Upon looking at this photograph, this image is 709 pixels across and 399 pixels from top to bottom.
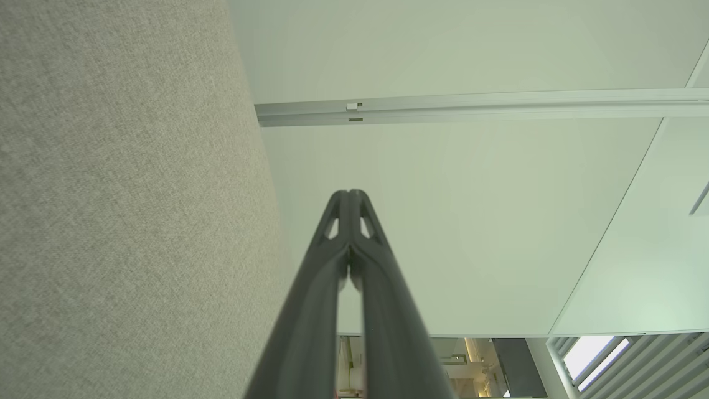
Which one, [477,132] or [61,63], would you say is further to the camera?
[477,132]

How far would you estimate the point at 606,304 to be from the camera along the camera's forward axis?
1.220 m

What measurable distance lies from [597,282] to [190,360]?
1.373 m

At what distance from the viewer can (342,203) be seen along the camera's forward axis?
0.095 meters

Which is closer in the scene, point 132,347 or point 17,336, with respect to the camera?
point 17,336

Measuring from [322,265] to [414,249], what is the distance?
3.269 feet

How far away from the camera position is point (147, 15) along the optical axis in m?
0.185

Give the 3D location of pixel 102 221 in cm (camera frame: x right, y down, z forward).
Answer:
(-13.8, 1.2, 15.9)

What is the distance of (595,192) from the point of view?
2.890 feet

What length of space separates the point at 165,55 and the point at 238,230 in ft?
0.600

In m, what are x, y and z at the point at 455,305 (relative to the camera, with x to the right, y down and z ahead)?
(0.397, 0.412, 1.219)

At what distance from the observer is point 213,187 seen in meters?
0.275

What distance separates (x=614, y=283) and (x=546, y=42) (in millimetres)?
996

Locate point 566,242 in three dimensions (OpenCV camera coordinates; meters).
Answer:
(0.692, 0.139, 1.007)

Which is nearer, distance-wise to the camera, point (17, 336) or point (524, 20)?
point (17, 336)

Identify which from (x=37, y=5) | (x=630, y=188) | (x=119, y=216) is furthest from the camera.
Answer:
(x=630, y=188)

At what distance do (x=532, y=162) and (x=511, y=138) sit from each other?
10.4 centimetres

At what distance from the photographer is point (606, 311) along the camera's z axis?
4.106 ft

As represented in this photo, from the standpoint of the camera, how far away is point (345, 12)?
58.5cm

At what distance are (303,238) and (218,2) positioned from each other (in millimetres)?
783

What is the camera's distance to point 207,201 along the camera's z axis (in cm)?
26.4

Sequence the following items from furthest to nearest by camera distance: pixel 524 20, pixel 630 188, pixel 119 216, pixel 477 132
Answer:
pixel 630 188, pixel 477 132, pixel 524 20, pixel 119 216

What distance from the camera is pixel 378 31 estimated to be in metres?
0.606
